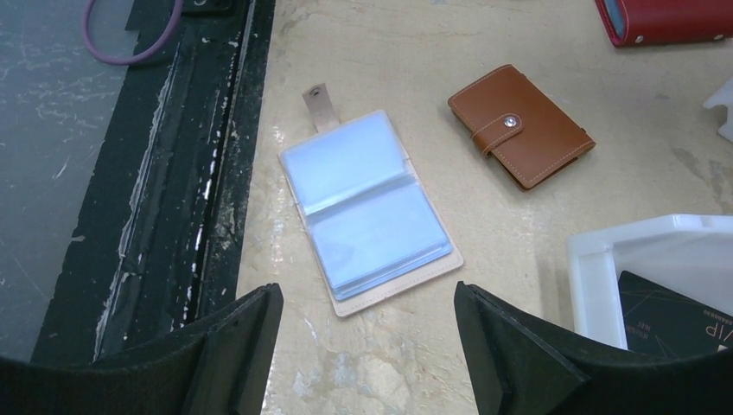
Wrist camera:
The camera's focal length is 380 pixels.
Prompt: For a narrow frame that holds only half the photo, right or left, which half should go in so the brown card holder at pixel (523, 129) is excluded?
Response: left

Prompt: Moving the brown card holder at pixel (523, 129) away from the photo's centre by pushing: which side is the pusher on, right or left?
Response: left

